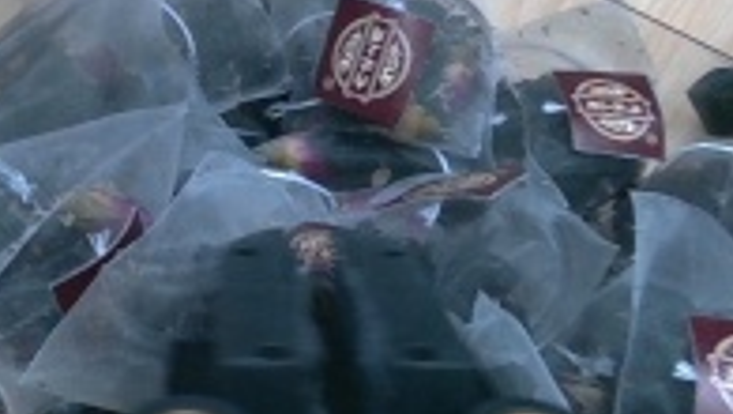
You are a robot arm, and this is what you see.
the point at [531, 250] depth from viewpoint = 0.137 m
3D distance between the point at [137, 182] and the point at [321, 186] = 0.036 m
the point at [125, 9] distance to camera = 0.144 m
the point at [137, 182] depth (from camera) = 0.124 m
depth reading for the point at [554, 299] = 0.133 m
camera-to-point at [531, 321] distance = 0.128 m
the point at [531, 321] to the point at [125, 9] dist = 0.087 m
